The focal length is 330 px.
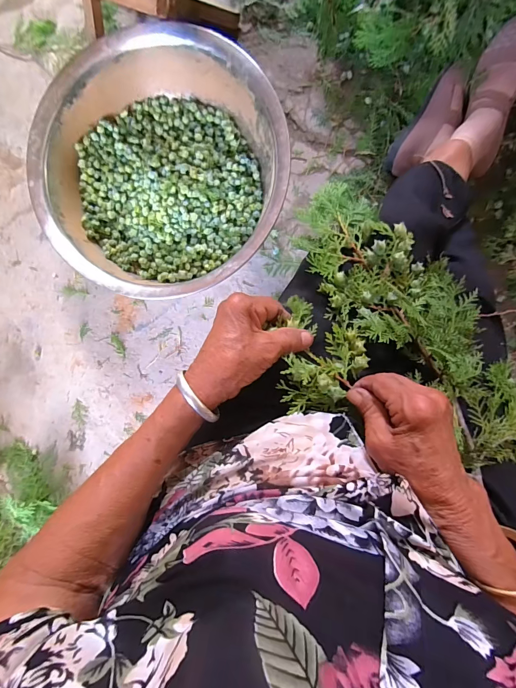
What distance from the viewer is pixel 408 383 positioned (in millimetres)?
274

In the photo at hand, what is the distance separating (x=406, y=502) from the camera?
0.241m

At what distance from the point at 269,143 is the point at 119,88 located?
1.035ft

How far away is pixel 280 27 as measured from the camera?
0.713 meters

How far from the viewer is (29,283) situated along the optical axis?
772mm

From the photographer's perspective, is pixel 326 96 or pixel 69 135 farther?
pixel 326 96

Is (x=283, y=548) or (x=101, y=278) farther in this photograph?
(x=101, y=278)

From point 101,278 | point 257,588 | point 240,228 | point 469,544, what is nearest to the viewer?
point 257,588

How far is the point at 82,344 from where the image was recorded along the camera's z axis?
0.751m

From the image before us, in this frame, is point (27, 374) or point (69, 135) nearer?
point (69, 135)

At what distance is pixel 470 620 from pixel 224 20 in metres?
1.022

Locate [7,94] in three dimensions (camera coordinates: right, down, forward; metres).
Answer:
(-0.581, -0.578, 0.772)

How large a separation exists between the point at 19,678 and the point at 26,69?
107.1 cm

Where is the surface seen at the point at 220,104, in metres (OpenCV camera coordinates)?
(-0.075, -0.480, 0.666)

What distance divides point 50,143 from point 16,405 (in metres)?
0.565

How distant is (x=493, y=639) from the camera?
0.535 feet

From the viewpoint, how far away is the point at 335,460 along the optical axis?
27.3 cm

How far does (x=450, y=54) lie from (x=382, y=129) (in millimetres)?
146

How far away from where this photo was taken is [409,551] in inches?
8.24

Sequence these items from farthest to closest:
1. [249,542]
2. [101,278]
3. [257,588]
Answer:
1. [101,278]
2. [249,542]
3. [257,588]

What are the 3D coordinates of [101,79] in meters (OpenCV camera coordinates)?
(-0.289, -0.487, 0.613)

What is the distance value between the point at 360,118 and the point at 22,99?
76.2 centimetres

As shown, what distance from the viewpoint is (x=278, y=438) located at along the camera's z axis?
292 millimetres
